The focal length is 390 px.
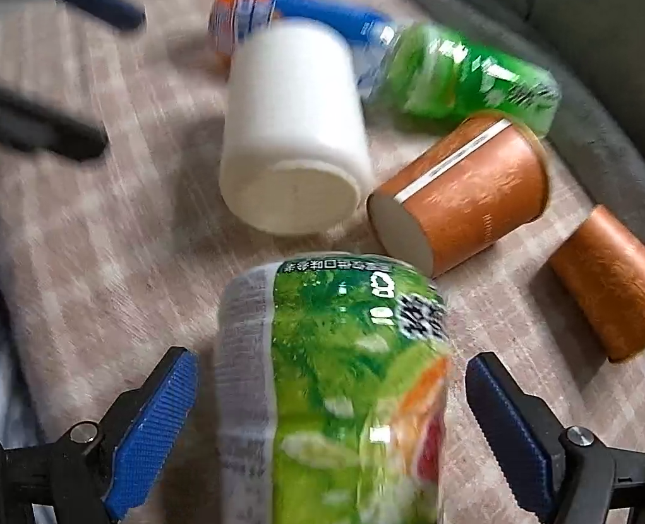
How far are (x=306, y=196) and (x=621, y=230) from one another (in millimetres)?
185

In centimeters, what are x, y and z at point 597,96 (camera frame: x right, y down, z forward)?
(24.2, -14.4, 25.6)

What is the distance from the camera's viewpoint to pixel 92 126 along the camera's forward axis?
106 mm

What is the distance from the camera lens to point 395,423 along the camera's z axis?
92 mm

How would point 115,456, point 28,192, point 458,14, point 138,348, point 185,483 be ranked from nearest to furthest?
point 115,456, point 185,483, point 138,348, point 28,192, point 458,14

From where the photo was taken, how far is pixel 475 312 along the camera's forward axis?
20.5 cm

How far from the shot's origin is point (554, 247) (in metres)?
0.236

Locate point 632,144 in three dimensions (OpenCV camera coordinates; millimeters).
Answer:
(257, -95, 235)

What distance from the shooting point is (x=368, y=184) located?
0.567ft

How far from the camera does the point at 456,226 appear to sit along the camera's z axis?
168mm

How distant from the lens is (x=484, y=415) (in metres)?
0.099

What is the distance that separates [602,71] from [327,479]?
0.357 meters

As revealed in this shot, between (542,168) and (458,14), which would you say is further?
(458,14)

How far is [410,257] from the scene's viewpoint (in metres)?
0.188

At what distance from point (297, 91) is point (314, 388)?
12.2 cm

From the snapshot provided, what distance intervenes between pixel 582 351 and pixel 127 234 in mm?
281

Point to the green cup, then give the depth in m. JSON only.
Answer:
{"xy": [333, 420], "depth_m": 0.091}

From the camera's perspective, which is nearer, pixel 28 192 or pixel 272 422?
pixel 272 422
